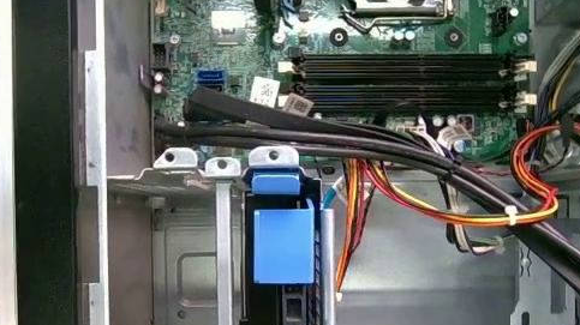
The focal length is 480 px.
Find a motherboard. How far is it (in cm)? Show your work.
Pixel: (360, 23)
Edges: (153, 45), (528, 45)
Apparent span = 528 - 153 = 375 px
Actual span: about 24.3 cm
Depth = focal length * actual span / apparent span = 480 * 24.3 / 375 = 31.1 cm
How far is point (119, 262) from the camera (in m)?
0.245
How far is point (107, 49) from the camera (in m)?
0.226
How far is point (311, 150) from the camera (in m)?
0.236
